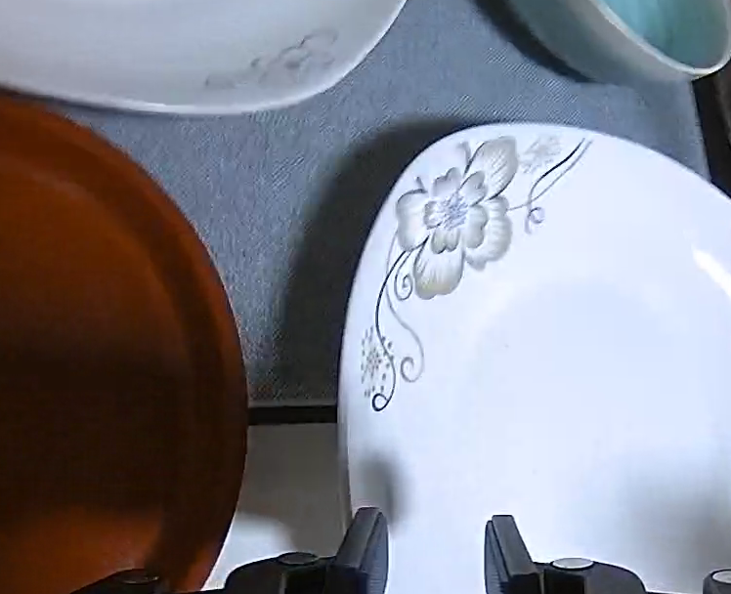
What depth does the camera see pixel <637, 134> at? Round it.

0.29 metres.

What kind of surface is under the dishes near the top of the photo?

A grey, fabric-like surface

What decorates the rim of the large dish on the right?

A flower with curling stems

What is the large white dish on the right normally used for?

It is normally used for serving or eating food.

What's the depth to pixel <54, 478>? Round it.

0.15 metres.

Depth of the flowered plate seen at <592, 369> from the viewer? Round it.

0.24 metres.

